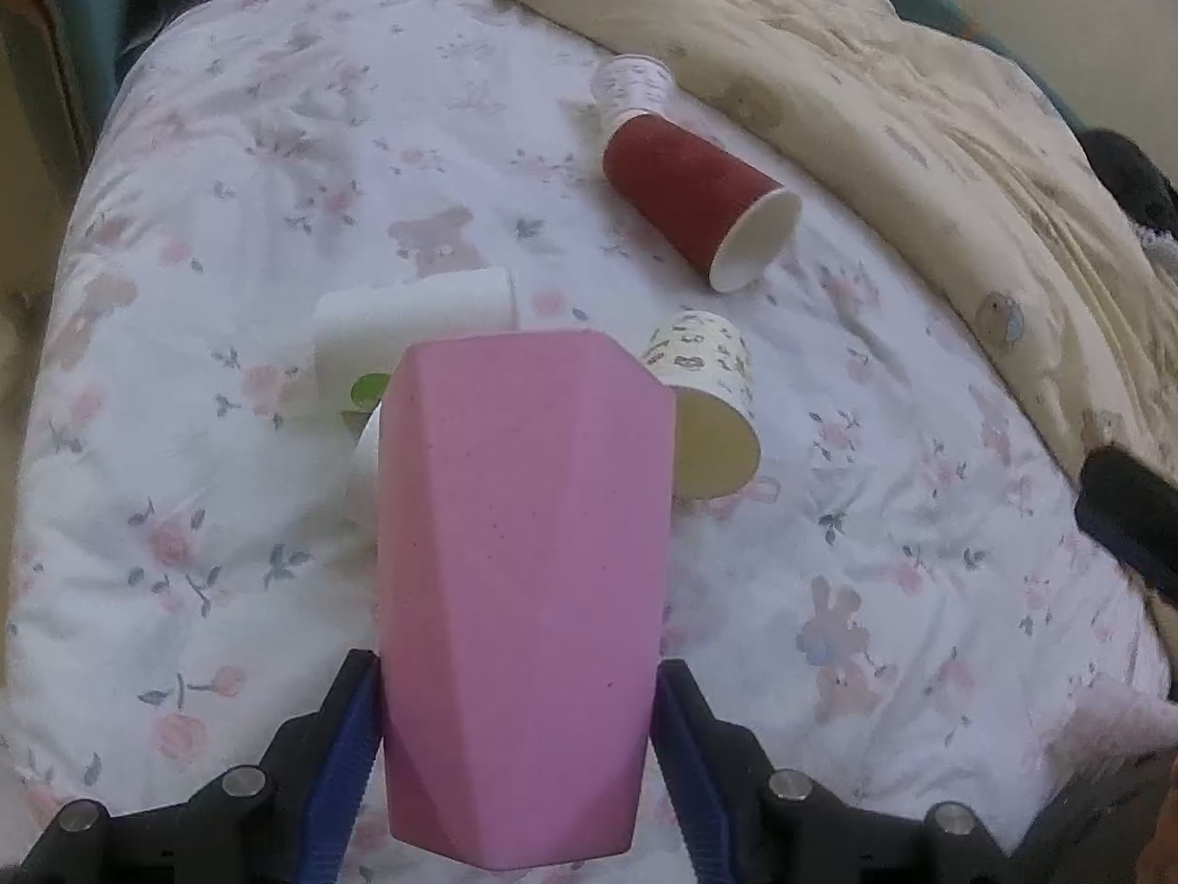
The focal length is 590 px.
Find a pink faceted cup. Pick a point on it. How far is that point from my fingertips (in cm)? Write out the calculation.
Where the fingertips would meet: at (514, 673), depth ≈ 13.1 cm
Pink faceted cup: at (522, 577), depth ≈ 9.8 cm
Ahead = object depth − fingertip depth = 9.8 − 13.1 = -3.3 cm
Right of the fingertips ≈ 0.1 cm
Down from the fingertips ≈ -2.5 cm
Total distance = √(ahead² + right² + down²) = √((-3.3)² + 0.1² + (-2.5)²) = 4.1 cm
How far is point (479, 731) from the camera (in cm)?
9.6
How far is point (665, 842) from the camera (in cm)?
21.4
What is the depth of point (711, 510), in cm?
28.0
